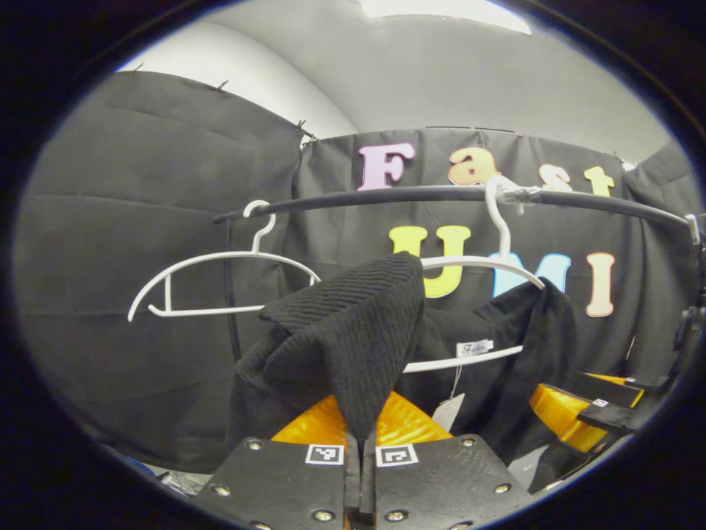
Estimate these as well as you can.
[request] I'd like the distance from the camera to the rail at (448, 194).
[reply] About 8.2 in
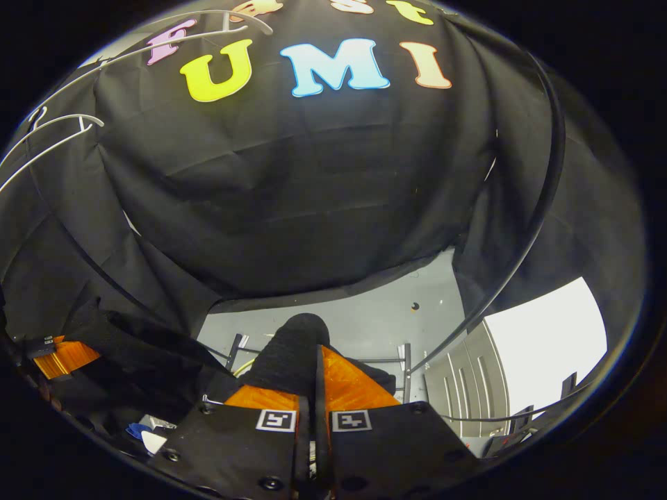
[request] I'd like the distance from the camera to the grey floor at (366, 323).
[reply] About 44.6 in
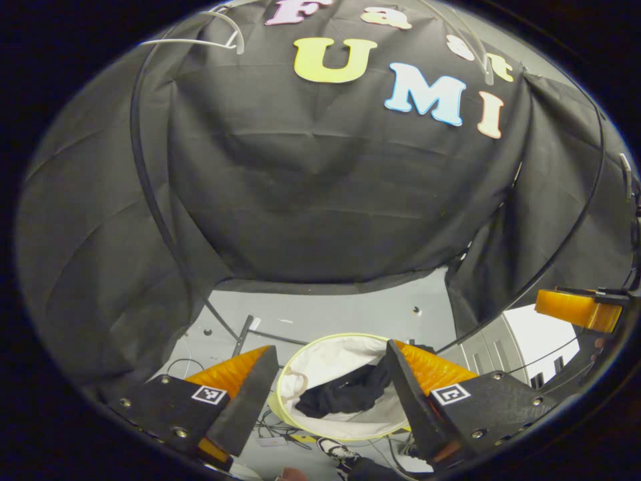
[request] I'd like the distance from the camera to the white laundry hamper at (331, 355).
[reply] About 21.8 in
